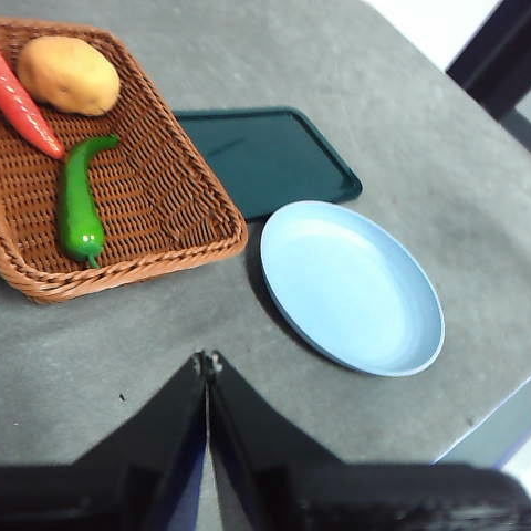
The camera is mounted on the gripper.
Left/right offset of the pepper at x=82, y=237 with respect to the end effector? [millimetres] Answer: 90 mm left.
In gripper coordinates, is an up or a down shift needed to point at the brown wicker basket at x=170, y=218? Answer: Down.
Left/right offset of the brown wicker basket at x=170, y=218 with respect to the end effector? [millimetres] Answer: 32 mm left.
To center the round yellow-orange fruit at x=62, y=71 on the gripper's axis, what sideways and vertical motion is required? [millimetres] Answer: 125 mm left and 77 mm up.
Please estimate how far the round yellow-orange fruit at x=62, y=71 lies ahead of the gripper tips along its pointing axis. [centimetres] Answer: 35.1 cm.
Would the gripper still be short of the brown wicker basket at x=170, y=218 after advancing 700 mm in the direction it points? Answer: No.
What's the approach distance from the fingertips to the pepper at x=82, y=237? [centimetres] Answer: 23.2 cm.
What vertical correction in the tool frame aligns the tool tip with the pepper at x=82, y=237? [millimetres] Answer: 36 mm down.
